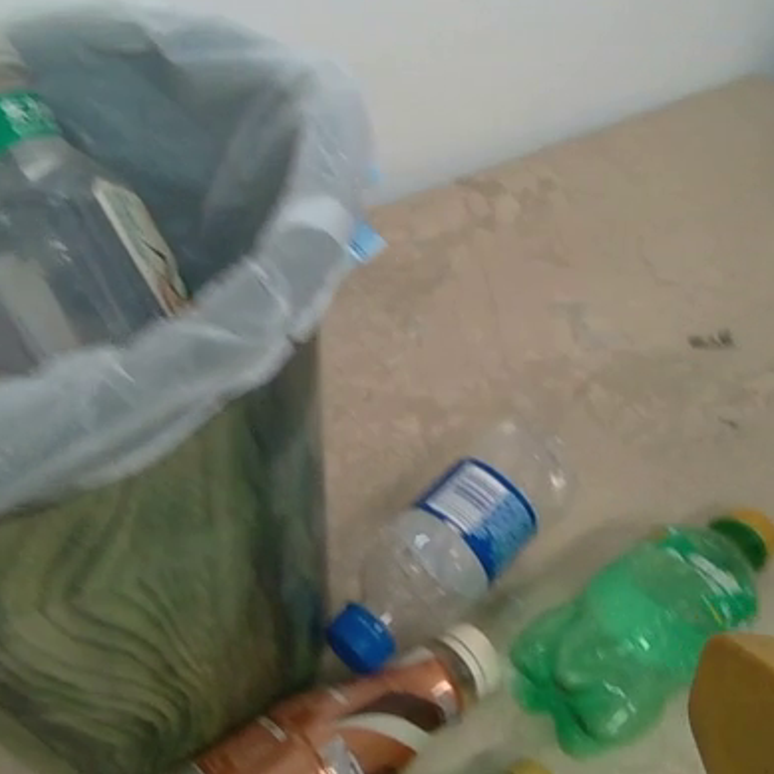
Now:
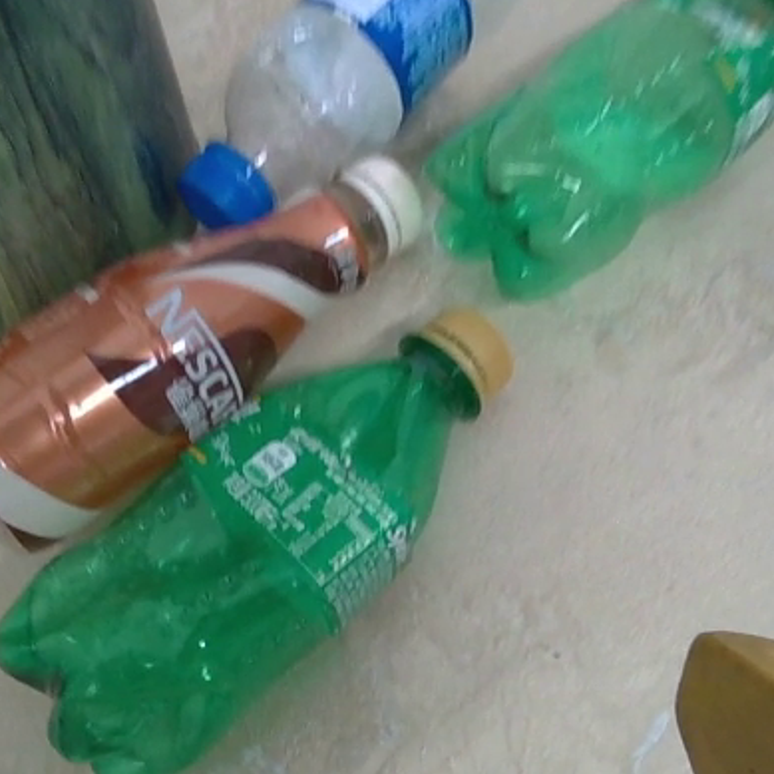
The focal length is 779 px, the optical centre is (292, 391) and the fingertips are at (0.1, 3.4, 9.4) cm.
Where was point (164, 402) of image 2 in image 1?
out of view
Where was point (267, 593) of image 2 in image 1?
out of view
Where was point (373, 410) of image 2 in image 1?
out of view
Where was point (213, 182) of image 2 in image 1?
[354, 634]
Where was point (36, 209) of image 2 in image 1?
[254, 672]
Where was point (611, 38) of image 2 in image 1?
[637, 572]
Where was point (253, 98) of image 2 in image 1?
[386, 576]
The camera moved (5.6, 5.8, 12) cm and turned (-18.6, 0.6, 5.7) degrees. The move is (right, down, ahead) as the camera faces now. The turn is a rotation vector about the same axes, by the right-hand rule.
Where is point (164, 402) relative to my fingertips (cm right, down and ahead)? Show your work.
Match in image 1: out of view, so can't triangulate
Estimated depth: about 21.2 cm
Right of the camera = (x - centre x) * depth / focal length = (164 - 292) * 21.2 / 779 = -3.5 cm
Down from the camera = (y - centre y) * depth / focal length = (402 - 391) * 21.2 / 779 = 0.3 cm
From the fingertips = (right, down, depth) - fingertips = (-3.5, 0.3, 21.2) - (0.1, 3.4, 9.4) = (-3.6, -3.1, 11.8) cm
Would closing now pinch that exact spot? no
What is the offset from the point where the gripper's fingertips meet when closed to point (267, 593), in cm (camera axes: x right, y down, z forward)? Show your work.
Match in image 1: out of view, so can't triangulate
Estimated depth: about 18.6 cm
Right of the camera = (x - centre x) * depth / focal length = (267 - 292) * 18.6 / 779 = -0.6 cm
Down from the camera = (y - centre y) * depth / focal length = (593 - 391) * 18.6 / 779 = 4.8 cm
From the fingertips = (right, down, depth) - fingertips = (-0.6, 4.8, 18.6) - (0.1, 3.4, 9.4) = (-0.7, 1.4, 9.2) cm
Would closing now pinch that exact spot? no
